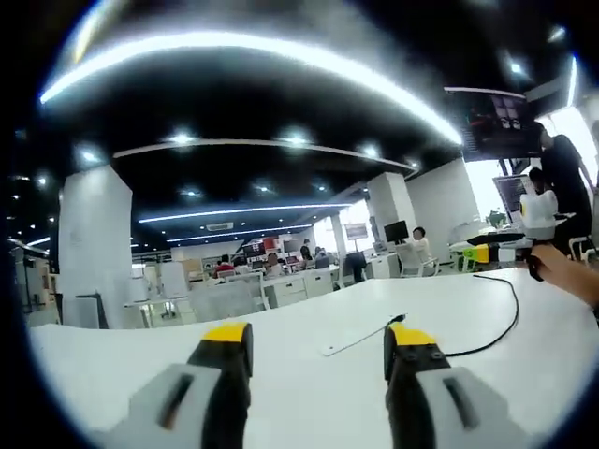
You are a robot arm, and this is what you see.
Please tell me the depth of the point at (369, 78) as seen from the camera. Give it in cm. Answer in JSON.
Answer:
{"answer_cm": 153.1}
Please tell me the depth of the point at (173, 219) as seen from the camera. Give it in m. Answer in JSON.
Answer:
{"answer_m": 4.465}
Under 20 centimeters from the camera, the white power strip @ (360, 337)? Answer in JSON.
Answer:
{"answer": false}
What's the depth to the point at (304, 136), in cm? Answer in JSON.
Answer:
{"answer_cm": 303.0}
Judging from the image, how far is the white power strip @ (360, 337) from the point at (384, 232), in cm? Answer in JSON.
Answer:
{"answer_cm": 442.0}
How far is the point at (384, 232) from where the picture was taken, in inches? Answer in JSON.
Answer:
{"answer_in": 179.9}
